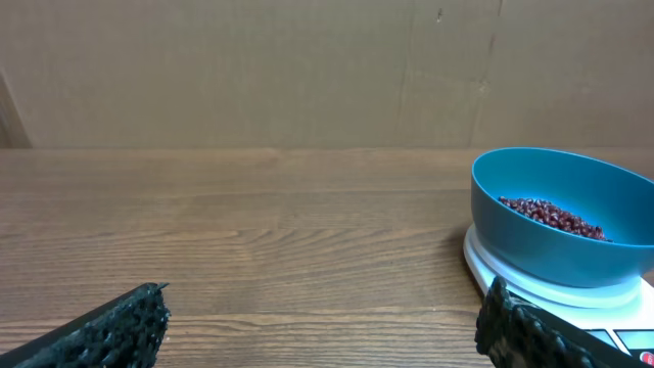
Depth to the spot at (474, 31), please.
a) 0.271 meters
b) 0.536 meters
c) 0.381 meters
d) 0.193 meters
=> b) 0.536 meters
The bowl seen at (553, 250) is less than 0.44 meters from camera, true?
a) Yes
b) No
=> a) Yes
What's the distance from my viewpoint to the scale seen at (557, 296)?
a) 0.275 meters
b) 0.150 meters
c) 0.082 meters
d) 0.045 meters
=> a) 0.275 meters
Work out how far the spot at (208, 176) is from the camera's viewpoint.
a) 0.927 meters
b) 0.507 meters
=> b) 0.507 meters
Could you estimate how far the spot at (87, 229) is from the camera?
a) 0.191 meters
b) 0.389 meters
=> b) 0.389 meters
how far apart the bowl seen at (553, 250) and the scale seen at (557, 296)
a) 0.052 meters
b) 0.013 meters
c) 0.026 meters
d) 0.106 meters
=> a) 0.052 meters
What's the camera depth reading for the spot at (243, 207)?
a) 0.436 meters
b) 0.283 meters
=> a) 0.436 meters
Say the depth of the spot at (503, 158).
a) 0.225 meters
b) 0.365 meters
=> b) 0.365 meters
